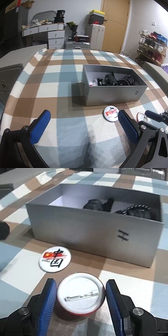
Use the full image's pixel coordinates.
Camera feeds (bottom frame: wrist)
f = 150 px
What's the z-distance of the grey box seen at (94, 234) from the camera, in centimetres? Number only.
17.4
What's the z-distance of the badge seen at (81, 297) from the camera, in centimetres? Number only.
12.1
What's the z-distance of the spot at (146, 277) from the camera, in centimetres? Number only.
16.1
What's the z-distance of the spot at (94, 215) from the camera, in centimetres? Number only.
15.8
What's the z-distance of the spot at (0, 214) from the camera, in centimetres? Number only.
33.2
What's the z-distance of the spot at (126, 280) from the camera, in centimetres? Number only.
16.2
